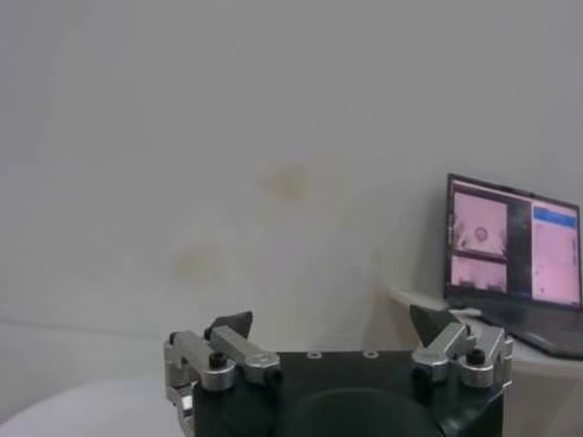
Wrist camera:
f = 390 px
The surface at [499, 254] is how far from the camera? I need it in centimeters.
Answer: Somewhere near 76.3 centimeters.
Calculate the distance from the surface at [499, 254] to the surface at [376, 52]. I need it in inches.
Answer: approx 18.5 inches
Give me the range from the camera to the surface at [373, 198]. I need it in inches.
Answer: Around 30.7 inches.
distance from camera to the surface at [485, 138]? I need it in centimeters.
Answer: 82.1 centimeters, roughly.
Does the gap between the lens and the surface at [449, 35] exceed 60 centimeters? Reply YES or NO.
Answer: YES
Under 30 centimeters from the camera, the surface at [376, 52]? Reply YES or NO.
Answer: NO
